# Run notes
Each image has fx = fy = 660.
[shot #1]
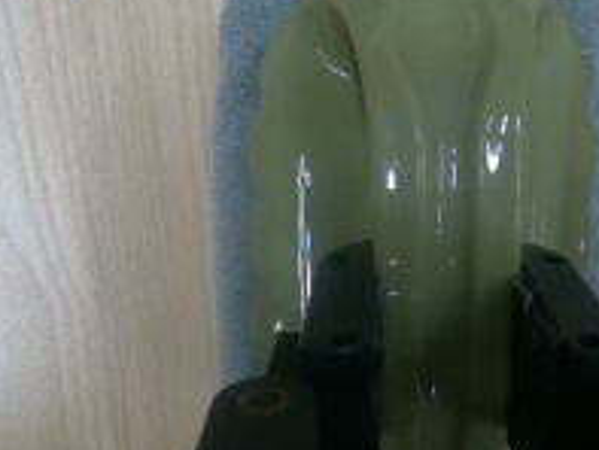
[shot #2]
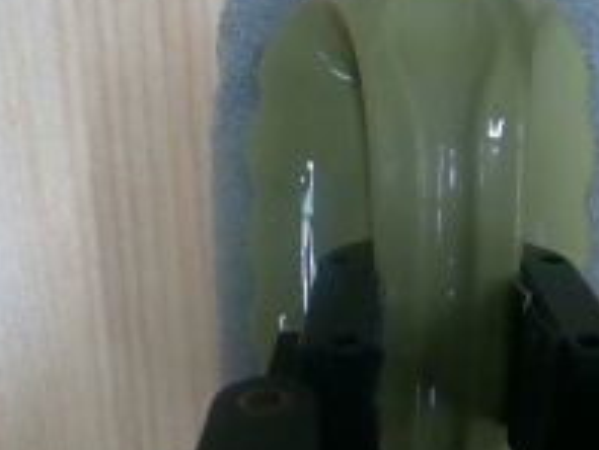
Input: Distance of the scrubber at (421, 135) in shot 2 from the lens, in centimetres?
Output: about 8.9cm
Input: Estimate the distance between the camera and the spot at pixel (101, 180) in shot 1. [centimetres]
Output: about 18.5cm
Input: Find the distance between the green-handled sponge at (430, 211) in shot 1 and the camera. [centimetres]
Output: about 9.1cm
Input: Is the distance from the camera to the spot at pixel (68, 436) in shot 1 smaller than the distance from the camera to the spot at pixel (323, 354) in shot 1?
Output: no
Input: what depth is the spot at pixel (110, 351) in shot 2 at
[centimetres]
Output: about 17.7cm
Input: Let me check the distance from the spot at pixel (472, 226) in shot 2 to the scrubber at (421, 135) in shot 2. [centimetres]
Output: about 1.4cm
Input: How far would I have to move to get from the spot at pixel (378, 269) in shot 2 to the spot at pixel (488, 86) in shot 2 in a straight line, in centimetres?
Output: about 2.9cm
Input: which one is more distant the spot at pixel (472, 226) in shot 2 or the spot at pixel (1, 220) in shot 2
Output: the spot at pixel (1, 220) in shot 2
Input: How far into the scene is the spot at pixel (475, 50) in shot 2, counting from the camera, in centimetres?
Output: about 9.0cm
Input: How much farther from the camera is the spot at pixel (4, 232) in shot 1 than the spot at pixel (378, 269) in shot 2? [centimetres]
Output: 9.0cm
